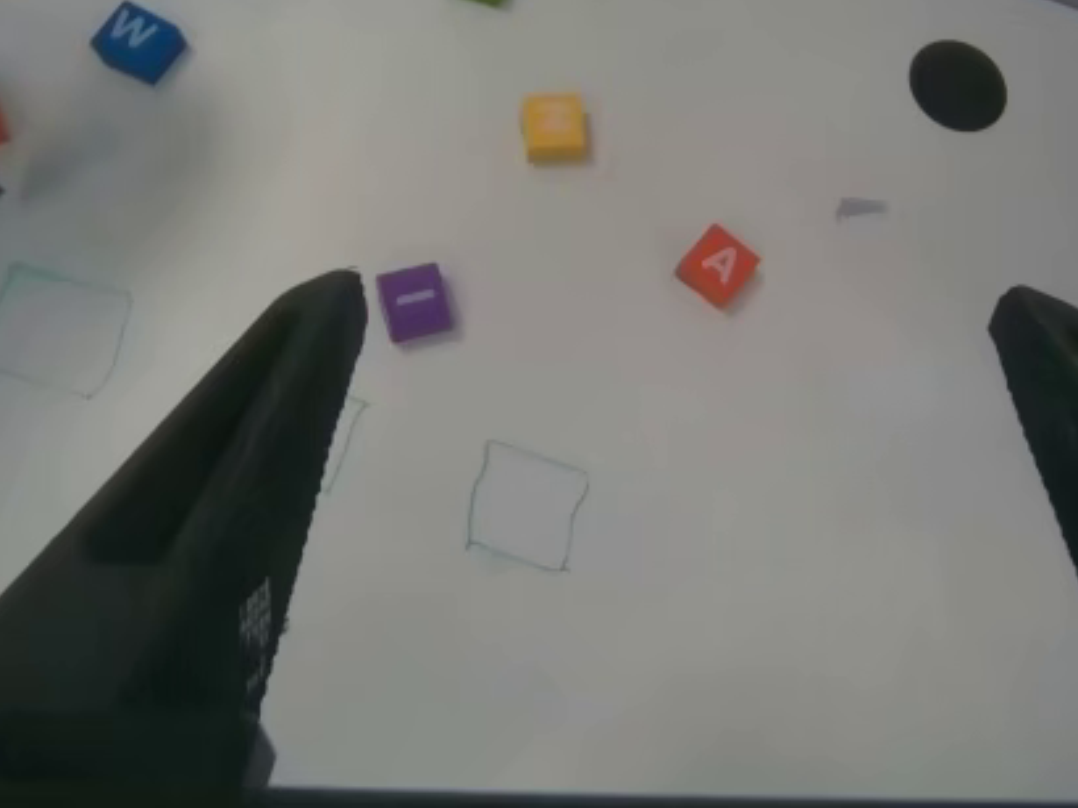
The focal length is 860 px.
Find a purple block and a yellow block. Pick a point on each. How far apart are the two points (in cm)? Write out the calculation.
Purple block: pixel (411, 290), depth ≈ 39.6 cm
Yellow block: pixel (556, 125), depth ≈ 42.7 cm
Offset across the image ≈ 10.7 cm
Depth offset = 42.7 - 39.6 = 3.1 cm
Distance = sqrt(offset across the image^2 + depth offset^2) = sqrt(10.7^2 + 3.1^2) = 11.1 cm
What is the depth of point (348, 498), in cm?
38.3
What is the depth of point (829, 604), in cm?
39.9
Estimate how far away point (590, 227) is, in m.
0.434
